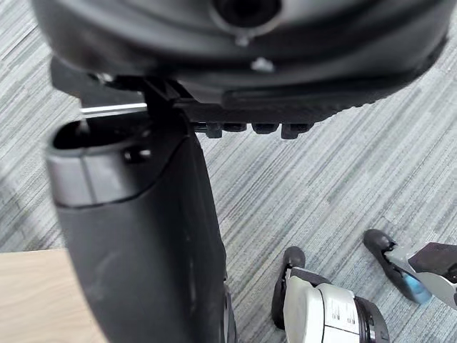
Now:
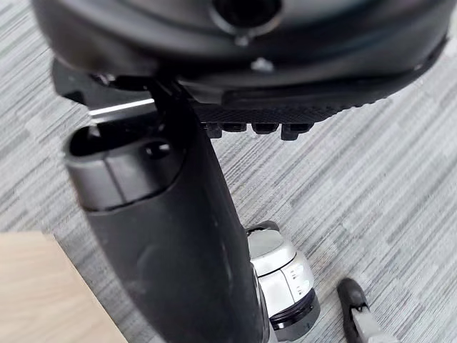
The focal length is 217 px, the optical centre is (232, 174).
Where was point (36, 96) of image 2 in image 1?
hidden
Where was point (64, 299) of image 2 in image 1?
hidden
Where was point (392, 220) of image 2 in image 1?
[437, 208]
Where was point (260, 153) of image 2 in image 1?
[291, 154]
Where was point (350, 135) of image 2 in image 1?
[380, 127]
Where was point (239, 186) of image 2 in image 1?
[274, 188]
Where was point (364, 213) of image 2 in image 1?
[406, 204]
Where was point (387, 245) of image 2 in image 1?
[435, 233]
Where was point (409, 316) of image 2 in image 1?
out of view
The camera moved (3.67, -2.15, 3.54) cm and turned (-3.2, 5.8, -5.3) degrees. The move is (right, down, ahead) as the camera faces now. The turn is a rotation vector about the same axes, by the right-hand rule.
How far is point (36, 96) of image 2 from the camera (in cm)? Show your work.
Match in image 1: hidden, so can't triangulate
Depth by eye ≈ 70.4 cm
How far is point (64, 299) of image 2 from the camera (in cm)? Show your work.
Match in image 1: hidden, so can't triangulate
Depth by eye ≈ 49.3 cm
